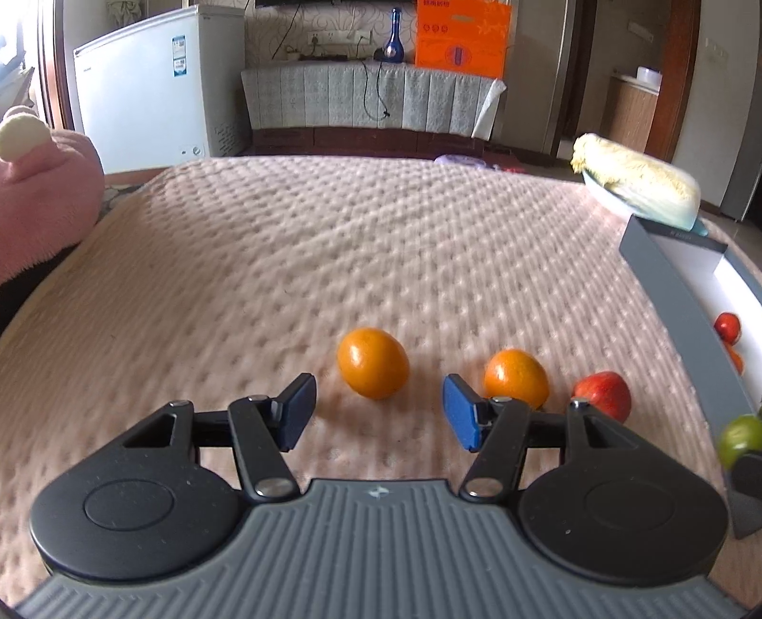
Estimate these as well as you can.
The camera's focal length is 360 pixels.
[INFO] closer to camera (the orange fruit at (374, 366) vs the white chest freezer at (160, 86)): orange fruit
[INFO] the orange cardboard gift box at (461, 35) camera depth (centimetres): 121.8
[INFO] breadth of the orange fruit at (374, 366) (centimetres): 3.7
